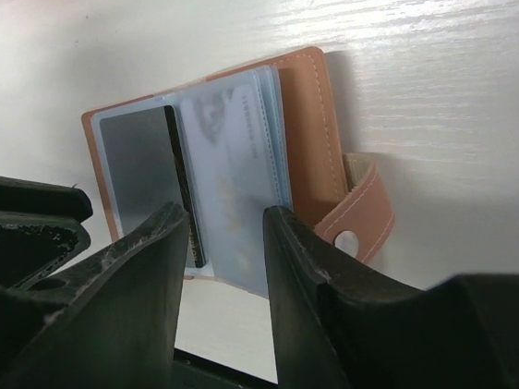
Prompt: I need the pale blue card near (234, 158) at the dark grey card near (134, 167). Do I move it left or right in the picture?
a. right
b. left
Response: b

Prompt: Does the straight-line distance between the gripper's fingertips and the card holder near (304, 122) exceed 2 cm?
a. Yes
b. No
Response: a

